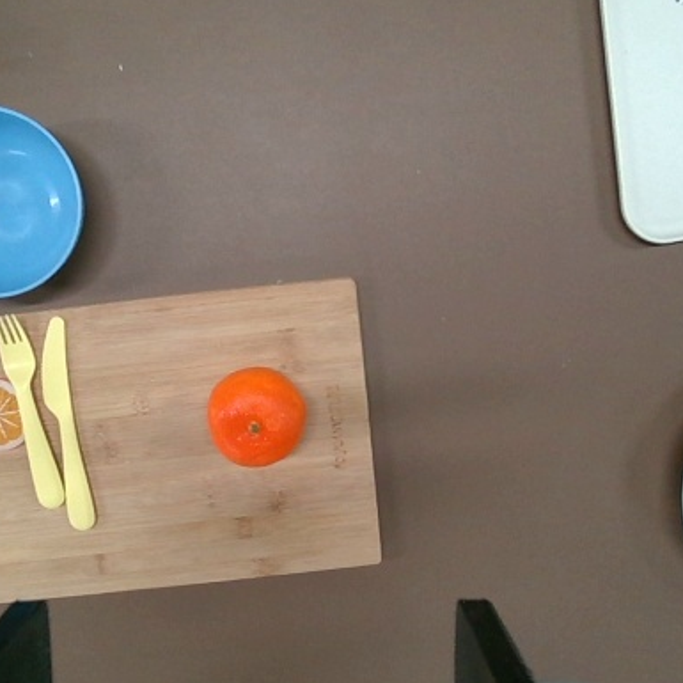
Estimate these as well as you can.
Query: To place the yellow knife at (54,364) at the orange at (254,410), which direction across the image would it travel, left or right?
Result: Right
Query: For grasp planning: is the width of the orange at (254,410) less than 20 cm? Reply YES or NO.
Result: YES
